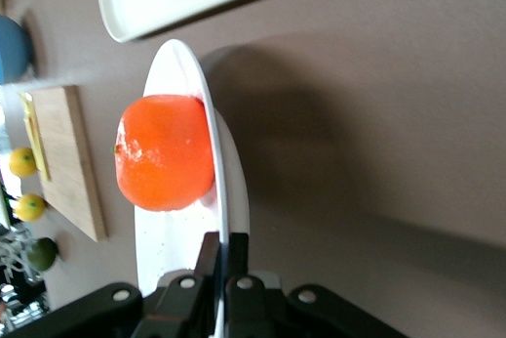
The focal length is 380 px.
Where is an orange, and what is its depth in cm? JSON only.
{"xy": [163, 150], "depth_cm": 19.1}
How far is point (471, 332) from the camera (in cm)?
16.8
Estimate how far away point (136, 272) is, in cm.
49.8
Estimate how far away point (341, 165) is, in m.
0.20
